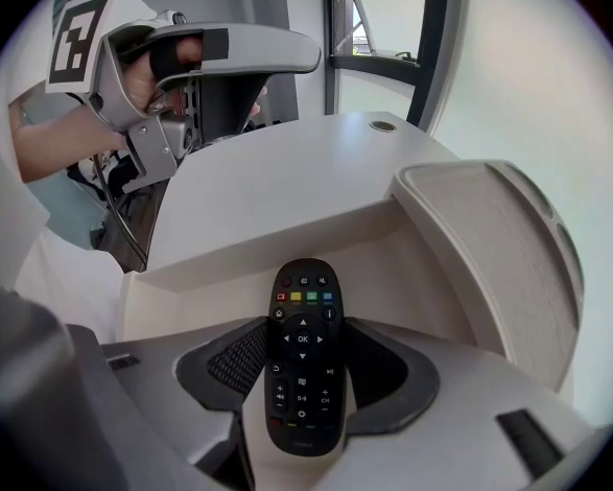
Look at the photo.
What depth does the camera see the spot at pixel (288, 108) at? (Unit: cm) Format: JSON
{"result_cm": 123}

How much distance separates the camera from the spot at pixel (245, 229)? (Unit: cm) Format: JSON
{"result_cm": 18}

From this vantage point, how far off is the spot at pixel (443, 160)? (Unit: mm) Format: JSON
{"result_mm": 227}

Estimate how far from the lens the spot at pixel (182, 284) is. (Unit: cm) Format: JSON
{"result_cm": 16}

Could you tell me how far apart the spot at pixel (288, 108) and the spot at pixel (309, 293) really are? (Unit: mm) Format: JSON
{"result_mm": 1784}

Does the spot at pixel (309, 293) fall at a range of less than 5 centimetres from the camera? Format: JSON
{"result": false}

